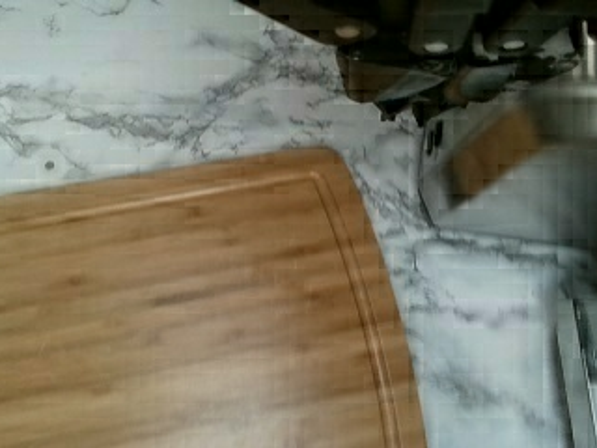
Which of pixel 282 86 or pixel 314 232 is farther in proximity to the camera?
pixel 282 86

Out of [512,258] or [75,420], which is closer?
[75,420]

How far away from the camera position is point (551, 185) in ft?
0.920

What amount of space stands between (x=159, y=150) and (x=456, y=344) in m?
0.240

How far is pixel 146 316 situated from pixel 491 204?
0.706 ft

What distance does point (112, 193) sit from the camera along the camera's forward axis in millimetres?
373

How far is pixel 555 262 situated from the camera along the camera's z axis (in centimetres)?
39.5

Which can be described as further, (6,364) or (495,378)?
(495,378)

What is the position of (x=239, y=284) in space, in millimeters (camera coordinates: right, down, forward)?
(-37, 38, 364)

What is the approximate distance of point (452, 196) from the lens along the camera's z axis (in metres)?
0.333

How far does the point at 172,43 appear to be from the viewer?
416 mm

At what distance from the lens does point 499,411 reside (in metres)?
0.374

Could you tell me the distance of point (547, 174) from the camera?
26.7 centimetres

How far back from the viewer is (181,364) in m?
0.352

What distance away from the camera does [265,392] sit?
1.155 feet

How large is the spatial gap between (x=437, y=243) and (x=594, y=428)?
0.143m

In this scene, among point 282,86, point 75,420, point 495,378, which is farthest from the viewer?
point 282,86

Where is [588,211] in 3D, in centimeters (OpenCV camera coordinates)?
(15.8, -0.7, 31.2)

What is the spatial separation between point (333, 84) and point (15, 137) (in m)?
0.222

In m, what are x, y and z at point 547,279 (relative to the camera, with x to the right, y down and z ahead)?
(0.170, 0.038, 0.393)

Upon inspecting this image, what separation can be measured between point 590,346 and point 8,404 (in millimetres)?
339

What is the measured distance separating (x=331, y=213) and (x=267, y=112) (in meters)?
0.090

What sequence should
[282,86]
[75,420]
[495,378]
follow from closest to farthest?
[75,420] → [495,378] → [282,86]
